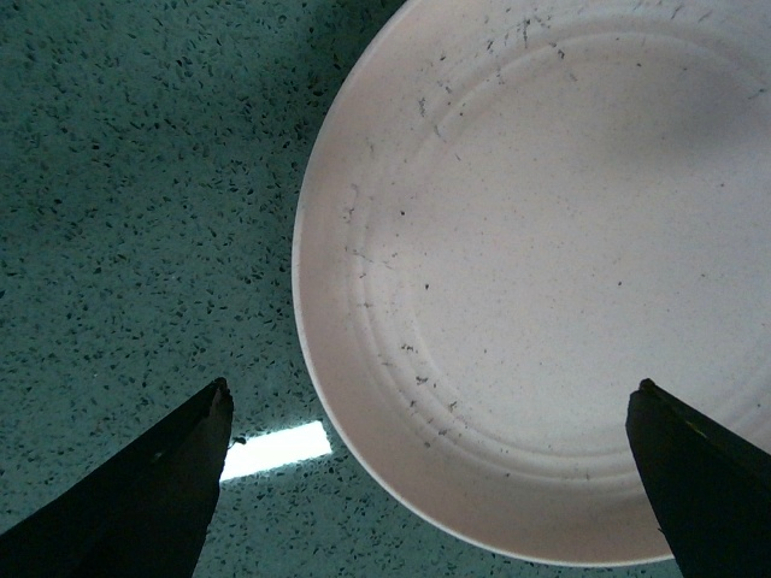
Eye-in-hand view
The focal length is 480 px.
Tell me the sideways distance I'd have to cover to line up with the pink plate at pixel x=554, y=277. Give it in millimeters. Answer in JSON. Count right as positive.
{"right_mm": 54}
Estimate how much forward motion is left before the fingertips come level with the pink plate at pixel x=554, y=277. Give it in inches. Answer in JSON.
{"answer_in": 3.2}
